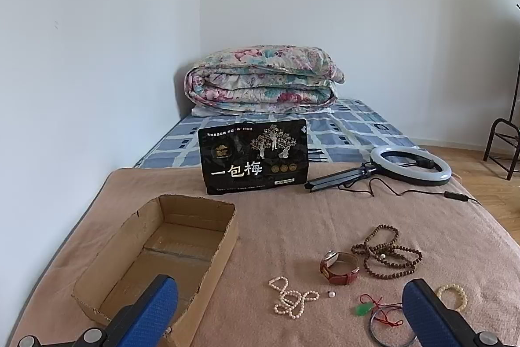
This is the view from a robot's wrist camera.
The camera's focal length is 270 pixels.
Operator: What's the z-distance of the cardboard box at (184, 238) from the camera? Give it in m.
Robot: 0.450
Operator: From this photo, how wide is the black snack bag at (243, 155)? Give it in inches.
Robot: 5.8
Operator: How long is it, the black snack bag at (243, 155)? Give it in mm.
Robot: 235
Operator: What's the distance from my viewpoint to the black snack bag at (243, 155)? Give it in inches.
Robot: 22.6
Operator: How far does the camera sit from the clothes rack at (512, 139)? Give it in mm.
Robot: 1508
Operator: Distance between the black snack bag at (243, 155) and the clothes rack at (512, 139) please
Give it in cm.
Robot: 207.7
